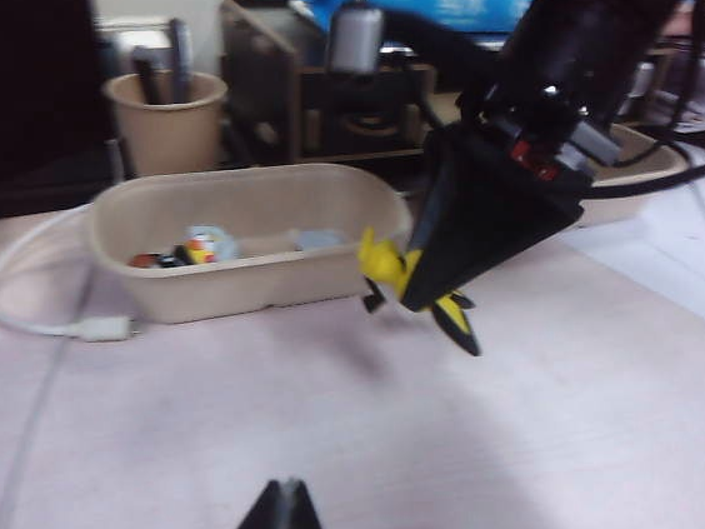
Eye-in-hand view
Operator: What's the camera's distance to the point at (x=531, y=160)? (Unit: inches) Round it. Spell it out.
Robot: Eight inches
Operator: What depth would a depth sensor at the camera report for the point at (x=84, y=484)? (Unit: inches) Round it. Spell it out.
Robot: Nine inches
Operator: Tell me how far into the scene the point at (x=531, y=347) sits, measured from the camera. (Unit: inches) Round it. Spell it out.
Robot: Thirteen inches
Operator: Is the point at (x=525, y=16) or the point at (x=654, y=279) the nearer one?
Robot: The point at (x=525, y=16)
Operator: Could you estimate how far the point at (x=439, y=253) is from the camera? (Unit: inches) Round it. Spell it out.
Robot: Ten inches
